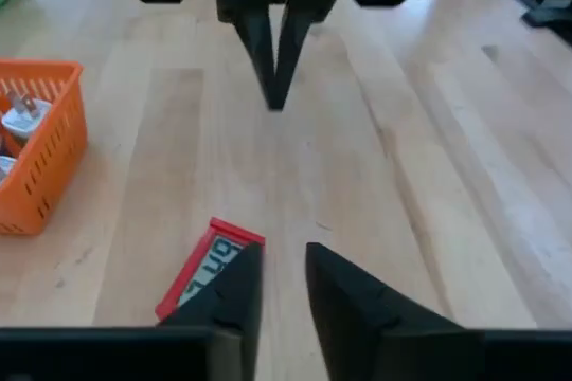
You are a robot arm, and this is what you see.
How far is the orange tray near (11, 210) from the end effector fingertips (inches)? Around 6.1 inches to the orange tray.
